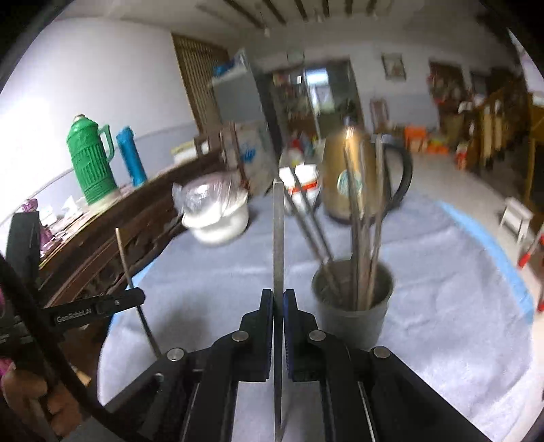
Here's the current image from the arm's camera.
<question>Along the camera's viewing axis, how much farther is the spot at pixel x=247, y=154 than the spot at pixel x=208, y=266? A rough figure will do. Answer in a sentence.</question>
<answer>The spot at pixel x=247, y=154 is more remote from the camera than the spot at pixel x=208, y=266 by 1567 mm.</answer>
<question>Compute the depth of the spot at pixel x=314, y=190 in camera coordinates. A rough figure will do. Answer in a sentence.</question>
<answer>The camera depth at the spot at pixel x=314, y=190 is 479 mm.</answer>
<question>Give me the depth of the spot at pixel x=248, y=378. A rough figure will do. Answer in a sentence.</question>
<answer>From the look of it, the spot at pixel x=248, y=378 is 69 mm from the camera.</answer>
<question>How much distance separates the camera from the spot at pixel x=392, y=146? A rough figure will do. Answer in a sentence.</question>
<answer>From the viewpoint of this photo, the spot at pixel x=392, y=146 is 356 mm away.</answer>
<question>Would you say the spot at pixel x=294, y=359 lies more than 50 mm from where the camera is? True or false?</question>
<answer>True.</answer>
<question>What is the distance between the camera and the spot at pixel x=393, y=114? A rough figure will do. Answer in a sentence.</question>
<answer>In camera coordinates, the spot at pixel x=393, y=114 has a depth of 3224 mm.</answer>
